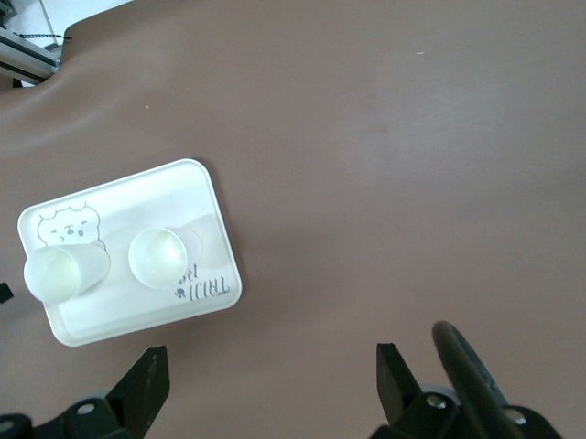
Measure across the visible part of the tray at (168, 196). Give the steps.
Physical span ~ 22.3 cm
Opposite edges: (107, 183), (151, 326)
Span in the image = sqrt((151 - 107)**2 + (326 - 183)**2) = 150 px
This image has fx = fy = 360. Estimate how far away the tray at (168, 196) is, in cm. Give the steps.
Depth = focal length * physical span / span in the image = 360 * 22.3 / 150 = 53.5 cm
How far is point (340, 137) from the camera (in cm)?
48.5
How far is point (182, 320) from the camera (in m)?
0.529
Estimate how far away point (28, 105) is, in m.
0.517
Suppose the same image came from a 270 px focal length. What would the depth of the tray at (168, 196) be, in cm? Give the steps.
Depth = focal length * physical span / span in the image = 270 * 22.3 / 150 = 40.1 cm
